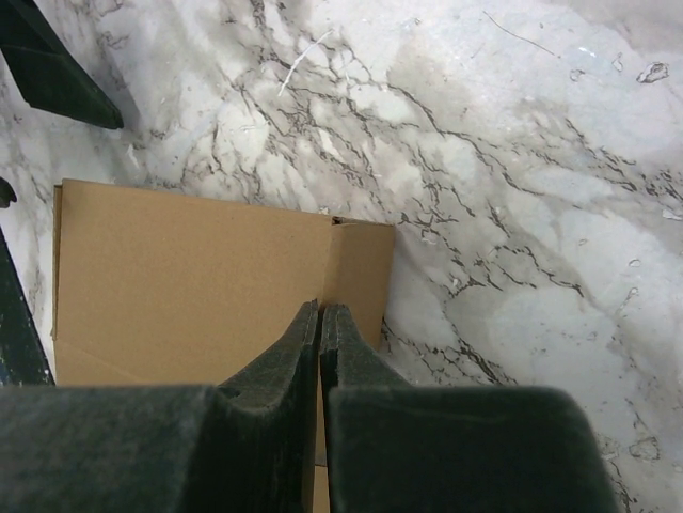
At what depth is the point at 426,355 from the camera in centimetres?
19.0

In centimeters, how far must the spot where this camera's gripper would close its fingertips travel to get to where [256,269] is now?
3.5

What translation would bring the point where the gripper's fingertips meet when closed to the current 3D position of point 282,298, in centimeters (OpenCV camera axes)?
(-1.7, -0.3, 1.2)

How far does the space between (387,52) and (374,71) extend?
1.0cm

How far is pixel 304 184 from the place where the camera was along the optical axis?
21.9 centimetres

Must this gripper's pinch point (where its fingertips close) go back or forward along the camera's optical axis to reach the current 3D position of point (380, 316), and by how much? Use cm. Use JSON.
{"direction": "forward", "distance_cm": 4.6}

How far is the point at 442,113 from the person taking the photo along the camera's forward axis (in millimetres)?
185

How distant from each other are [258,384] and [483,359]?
0.13 meters

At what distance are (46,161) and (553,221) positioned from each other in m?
0.37

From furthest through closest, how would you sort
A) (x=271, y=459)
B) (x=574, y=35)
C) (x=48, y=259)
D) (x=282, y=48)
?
(x=48, y=259)
(x=282, y=48)
(x=574, y=35)
(x=271, y=459)

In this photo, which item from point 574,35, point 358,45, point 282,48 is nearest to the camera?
point 574,35

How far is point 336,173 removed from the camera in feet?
0.69

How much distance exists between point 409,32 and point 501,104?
0.06 m

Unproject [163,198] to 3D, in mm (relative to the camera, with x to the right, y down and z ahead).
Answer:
(-81, -27, 189)

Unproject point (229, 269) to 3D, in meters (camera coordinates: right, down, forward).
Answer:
(-0.047, 0.005, 0.173)

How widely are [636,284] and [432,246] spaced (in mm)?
78

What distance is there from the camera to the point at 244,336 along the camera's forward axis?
0.563 feet

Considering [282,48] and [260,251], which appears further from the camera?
[282,48]

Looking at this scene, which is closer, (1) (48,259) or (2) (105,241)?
(2) (105,241)

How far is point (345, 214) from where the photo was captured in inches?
8.19

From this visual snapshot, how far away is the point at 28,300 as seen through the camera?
348mm

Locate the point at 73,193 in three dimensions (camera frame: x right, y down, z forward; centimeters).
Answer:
(-14.4, -3.4, 22.2)

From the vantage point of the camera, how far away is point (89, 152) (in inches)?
12.02

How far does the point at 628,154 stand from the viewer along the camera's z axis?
153mm

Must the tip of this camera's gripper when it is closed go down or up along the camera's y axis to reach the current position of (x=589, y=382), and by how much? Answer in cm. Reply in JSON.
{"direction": "down", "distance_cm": 2.9}

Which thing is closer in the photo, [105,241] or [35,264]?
[105,241]

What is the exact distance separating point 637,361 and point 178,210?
193 millimetres
